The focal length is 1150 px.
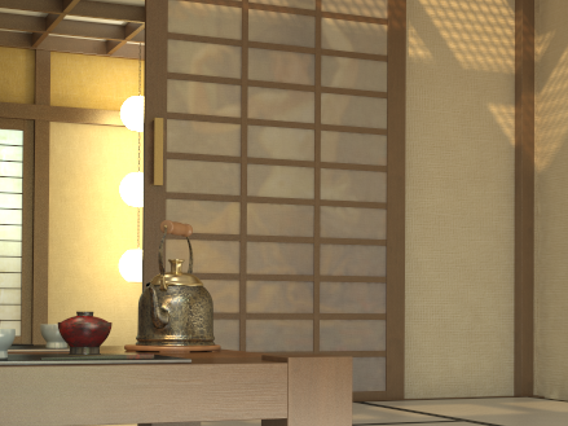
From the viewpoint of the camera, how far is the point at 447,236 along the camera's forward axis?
19.2ft

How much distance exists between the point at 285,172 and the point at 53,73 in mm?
6224

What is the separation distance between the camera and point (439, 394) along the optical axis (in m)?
5.77

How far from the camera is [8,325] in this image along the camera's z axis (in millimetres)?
10783

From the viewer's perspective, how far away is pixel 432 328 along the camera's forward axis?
19.0 feet

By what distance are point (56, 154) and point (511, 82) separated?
19.8 feet

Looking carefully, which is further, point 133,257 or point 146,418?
point 133,257

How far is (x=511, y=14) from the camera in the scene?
6.10 metres

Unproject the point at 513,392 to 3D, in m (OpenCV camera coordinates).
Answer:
(1.20, 0.94, 5.94)

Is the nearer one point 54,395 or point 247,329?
point 54,395

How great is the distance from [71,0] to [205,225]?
470 cm

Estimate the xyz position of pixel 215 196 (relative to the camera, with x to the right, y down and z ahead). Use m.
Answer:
(-0.31, -0.07, 5.27)

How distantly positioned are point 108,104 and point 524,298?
6.33m

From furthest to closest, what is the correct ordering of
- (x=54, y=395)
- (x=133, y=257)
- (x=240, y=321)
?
(x=133, y=257), (x=240, y=321), (x=54, y=395)

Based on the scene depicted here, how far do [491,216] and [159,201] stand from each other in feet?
5.97

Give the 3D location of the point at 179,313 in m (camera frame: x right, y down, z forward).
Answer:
(-0.23, 0.22, 2.54)

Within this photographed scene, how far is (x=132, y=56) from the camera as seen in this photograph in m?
11.4

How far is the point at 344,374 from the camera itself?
210 centimetres

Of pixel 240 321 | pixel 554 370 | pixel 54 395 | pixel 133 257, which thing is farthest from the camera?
pixel 133 257

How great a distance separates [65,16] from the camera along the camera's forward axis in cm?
985

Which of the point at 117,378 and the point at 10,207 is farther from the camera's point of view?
the point at 10,207

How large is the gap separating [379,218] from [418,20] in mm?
1062

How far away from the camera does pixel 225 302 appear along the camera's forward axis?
5.26 meters
